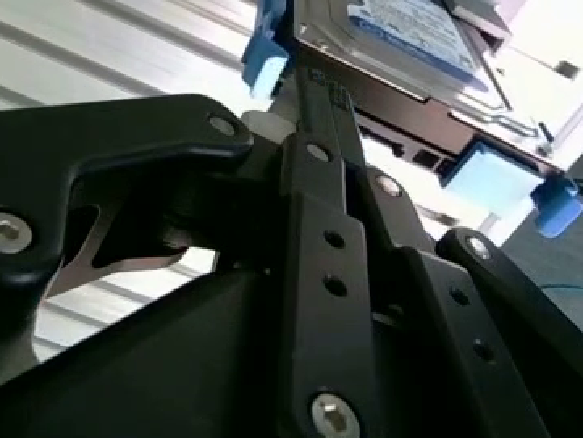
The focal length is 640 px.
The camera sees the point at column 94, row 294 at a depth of 46.3 centimeters.
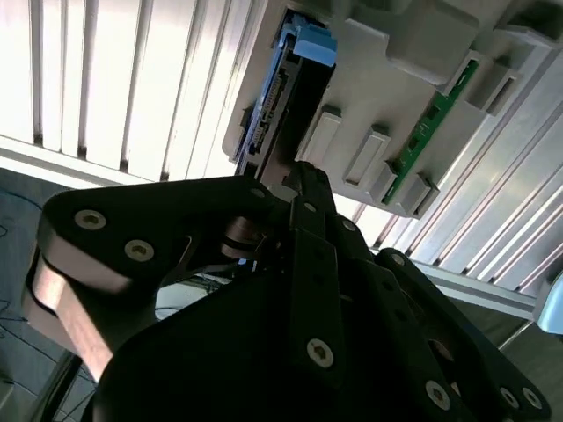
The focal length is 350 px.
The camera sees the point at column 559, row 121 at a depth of 30.9 centimeters.
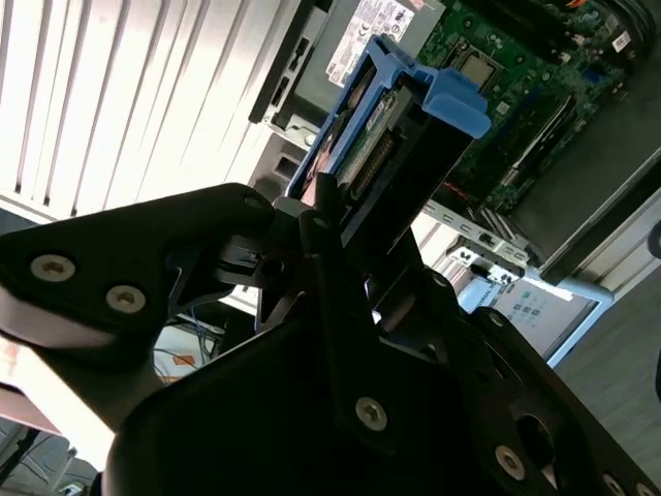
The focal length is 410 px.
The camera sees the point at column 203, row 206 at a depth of 9.9 centimeters.
